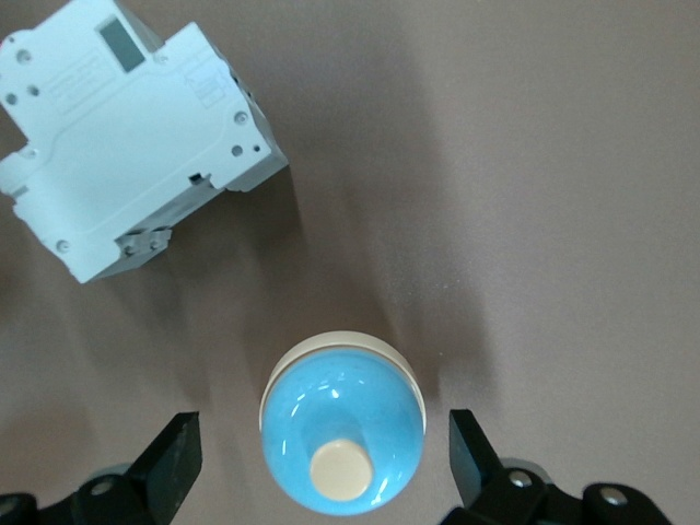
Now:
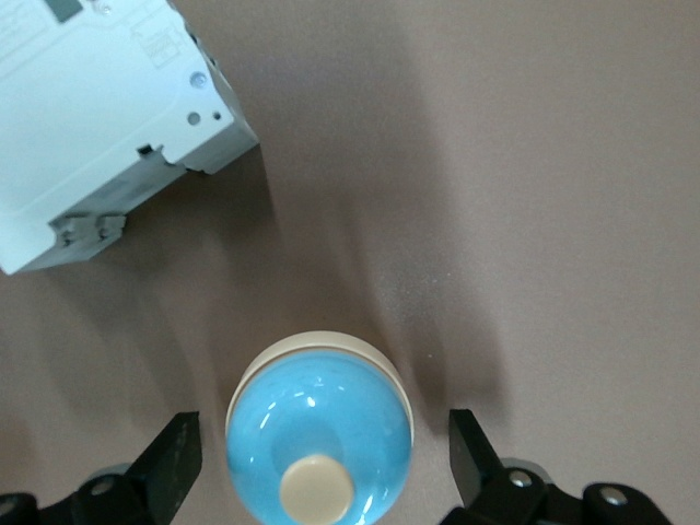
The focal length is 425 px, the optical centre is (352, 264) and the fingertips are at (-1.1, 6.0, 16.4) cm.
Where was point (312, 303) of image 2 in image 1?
[334, 306]
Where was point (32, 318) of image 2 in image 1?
[92, 318]
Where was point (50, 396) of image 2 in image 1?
[107, 386]
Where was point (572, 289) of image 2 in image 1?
[570, 292]
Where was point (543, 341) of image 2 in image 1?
[542, 341]
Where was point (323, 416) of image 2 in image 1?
[346, 406]
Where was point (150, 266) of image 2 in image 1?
[192, 273]
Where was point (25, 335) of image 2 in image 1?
[86, 333]
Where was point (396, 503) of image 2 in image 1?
[409, 484]
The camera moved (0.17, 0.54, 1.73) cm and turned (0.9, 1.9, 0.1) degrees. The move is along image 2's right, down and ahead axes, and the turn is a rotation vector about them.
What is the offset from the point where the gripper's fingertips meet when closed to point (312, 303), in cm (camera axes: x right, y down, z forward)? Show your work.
Same point in image 1: (334, 306)
Lens distortion: small
With the camera's turn undone = (334, 306) rotated by (-0.9, -1.9, -0.1) degrees = (320, 313)
Parallax in y = 313 − 303 = 10 px
Pixels from centre = 313 − 264 = 49 px
Depth = (focal length × move down − pixels from centre × move ahead) ÷ parallax = (425 × 0.54 − 49 × 1.73) ÷ 10 = (229.5 − 84.77) ÷ 10 = 144.73 ÷ 10 = 14.5 cm
Right of the camera = (x − centre x) × depth ÷ focal length = (312 − 352) × 14.5 ÷ 425 = -1.4 cm
Down from the camera = (y − centre y) × depth ÷ focal length = (303 − 264) × 14.5 ÷ 425 = 1.3 cm
Offset = (right, down, depth) − fingertips = (-1.4, 1.3, 14.5) − (-1.1, 6.0, 16.4) = (-0.3, -4.7, -1.9) cm
Between the fingers? no
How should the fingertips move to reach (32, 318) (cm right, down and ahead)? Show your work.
Same point in image 1: (92, 318)
Lens distortion: small
With the camera's turn undone = (92, 318) rotated by (-0.9, -1.9, -0.1) degrees = (72, 327)
Parallax in x = 72 − 32 = 40 px
Pixels from centre = 72 − 352 = -280 px
Depth = (focal length × move right − pixels from centre × move ahead) ÷ parallax = (425 × 0.17 − (-280) × 1.73) ÷ 40 = (72.25 − (-484.4)) ÷ 40 = 556.65 ÷ 40 = 13.9 cm
Right of the camera = (x − centre x) × depth ÷ focal length = (32 − 352) × 13.9 ÷ 425 = -10.5 cm
Down from the camera = (y − centre y) × depth ÷ focal length = (318 − 264) × 13.9 ÷ 425 = 1.8 cm
Offset = (right, down, depth) − fingertips = (-10.5, 1.8, 13.9) − (-1.1, 6.0, 16.4) = (-9.4, -4.2, -2.5) cm
Between the fingers? no
